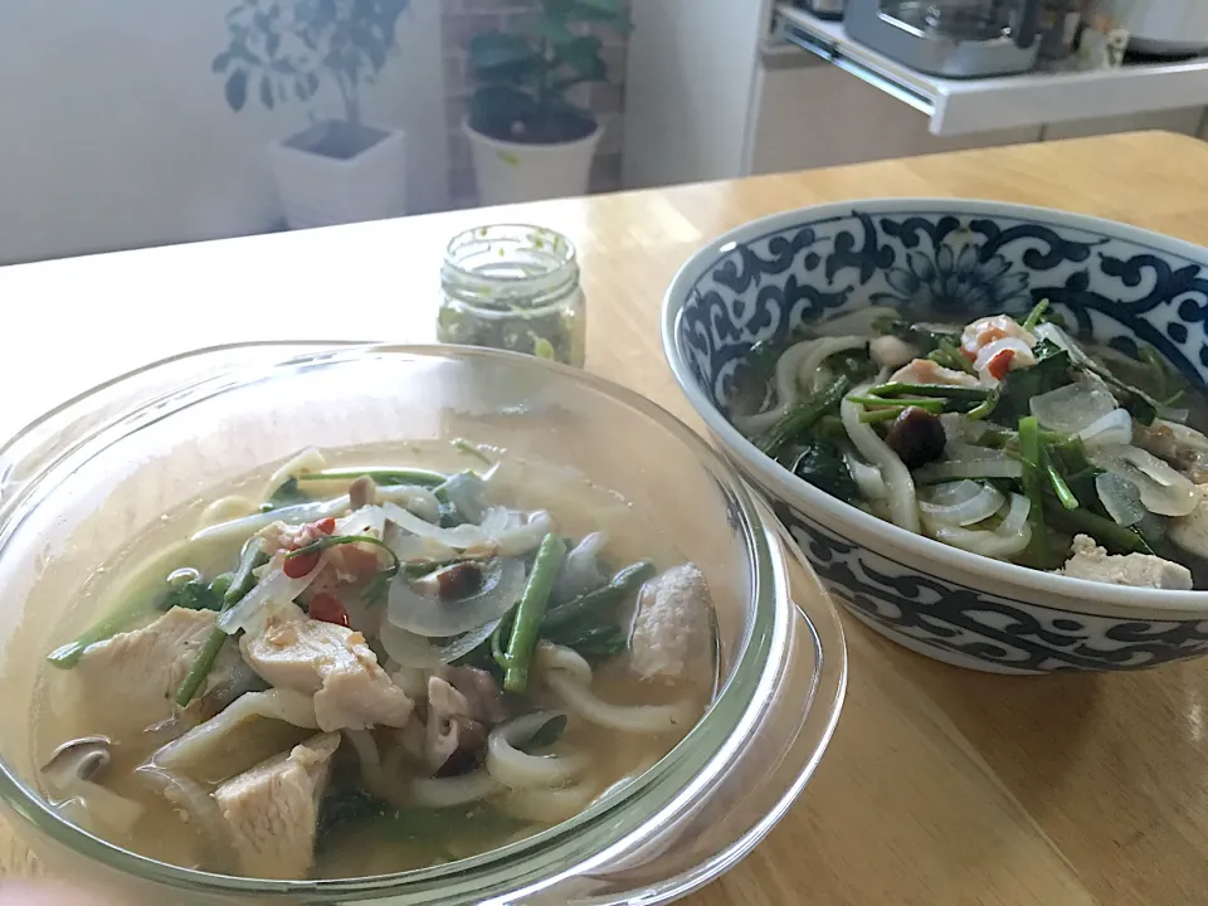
- the glass jar near (514, 293) - width: 5.9 cm
- the glass jar near (514, 293) camera range: 72.0 cm
